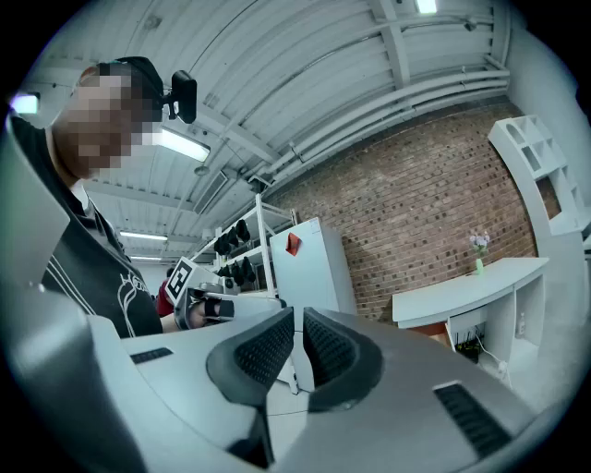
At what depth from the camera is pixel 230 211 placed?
2891 mm

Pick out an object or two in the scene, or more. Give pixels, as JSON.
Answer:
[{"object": "desk", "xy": [462, 286]}]

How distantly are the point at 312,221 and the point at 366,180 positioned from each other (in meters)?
0.987

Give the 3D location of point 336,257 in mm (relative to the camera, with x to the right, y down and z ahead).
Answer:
(366, 195, 1226)

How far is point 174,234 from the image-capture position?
3637 mm

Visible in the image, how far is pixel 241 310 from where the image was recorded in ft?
0.510

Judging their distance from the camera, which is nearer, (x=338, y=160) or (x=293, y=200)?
(x=338, y=160)

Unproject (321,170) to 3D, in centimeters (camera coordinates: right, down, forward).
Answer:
(37.5, -96.1, 191.4)

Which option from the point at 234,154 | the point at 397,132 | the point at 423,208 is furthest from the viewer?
the point at 234,154

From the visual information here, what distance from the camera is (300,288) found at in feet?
3.633

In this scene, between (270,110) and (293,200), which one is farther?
(293,200)

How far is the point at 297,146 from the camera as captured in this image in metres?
1.597

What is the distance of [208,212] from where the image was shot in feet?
9.152

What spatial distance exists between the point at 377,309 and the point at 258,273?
1.723m

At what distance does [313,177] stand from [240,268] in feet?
5.231

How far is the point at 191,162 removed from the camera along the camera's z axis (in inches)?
73.85

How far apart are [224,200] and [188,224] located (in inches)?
71.91

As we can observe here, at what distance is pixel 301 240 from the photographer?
116.1 centimetres
